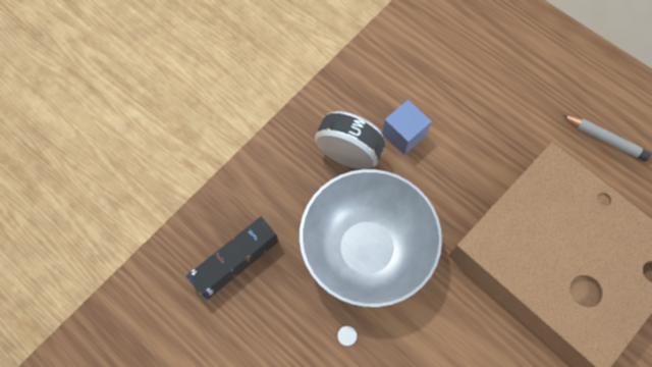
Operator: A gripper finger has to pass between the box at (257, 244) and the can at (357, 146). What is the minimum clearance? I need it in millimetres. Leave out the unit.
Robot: 116
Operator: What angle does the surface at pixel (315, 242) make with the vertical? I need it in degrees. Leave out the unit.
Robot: 35
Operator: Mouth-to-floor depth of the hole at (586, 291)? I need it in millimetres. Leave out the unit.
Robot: 10
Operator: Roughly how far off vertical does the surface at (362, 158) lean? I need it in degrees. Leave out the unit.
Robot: 0
